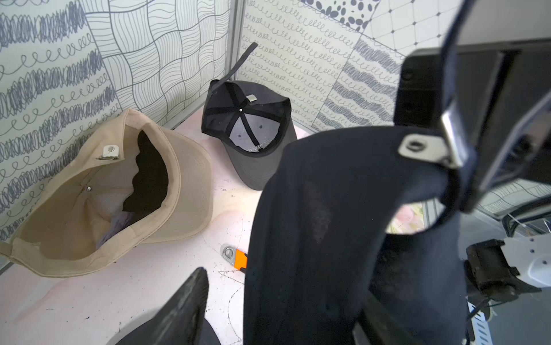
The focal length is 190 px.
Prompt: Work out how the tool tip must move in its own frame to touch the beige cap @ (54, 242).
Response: 28.6 centimeters to the left, 10.9 centimeters down, 12.3 centimeters forward

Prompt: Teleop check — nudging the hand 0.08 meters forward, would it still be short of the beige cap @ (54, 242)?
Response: yes

